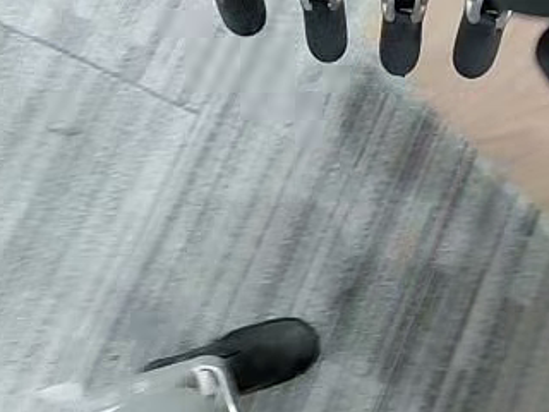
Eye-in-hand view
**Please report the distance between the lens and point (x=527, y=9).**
5.5 cm

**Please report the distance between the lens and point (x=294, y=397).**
59.8 cm

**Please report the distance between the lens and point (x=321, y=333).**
60.4 cm

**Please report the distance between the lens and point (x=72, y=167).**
61.4 cm

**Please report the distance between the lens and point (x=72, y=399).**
59.7 cm

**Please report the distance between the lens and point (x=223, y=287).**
60.7 cm

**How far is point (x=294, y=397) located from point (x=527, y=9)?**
59.0 cm

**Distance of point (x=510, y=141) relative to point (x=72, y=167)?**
45.4 cm

